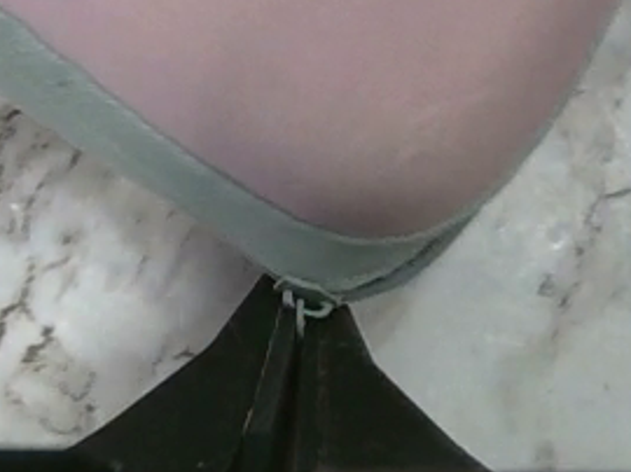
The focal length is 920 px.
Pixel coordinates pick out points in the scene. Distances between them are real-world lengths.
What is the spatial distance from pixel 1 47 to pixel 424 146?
0.166 feet

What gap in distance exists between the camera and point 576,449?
160 mm

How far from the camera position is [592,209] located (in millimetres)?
160

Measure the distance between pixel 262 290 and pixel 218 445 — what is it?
0.055 metres

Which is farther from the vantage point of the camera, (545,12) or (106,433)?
(545,12)

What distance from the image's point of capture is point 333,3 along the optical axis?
101 millimetres

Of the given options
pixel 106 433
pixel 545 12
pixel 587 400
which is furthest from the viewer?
pixel 587 400

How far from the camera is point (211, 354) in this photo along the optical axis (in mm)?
108

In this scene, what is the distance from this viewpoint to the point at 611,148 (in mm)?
161

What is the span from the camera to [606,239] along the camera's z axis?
6.32 inches

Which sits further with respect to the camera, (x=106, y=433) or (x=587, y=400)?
(x=587, y=400)

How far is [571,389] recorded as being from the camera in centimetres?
16.0

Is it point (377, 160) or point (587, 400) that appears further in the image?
point (587, 400)

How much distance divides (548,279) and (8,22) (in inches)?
3.92

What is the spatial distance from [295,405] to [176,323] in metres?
0.057

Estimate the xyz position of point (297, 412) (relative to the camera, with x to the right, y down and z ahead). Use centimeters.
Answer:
(-0.2, 1.8, 9.7)

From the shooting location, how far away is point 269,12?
0.099 metres

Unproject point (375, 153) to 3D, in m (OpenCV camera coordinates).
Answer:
(0.007, -0.009, 0.103)

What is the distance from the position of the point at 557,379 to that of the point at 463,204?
0.062 m

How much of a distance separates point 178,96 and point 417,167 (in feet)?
0.092

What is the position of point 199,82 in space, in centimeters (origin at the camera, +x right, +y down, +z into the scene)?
(-1.3, -1.7, 9.9)

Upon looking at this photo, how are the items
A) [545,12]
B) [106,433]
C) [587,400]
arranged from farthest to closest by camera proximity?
[587,400]
[545,12]
[106,433]

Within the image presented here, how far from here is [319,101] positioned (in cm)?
10.1
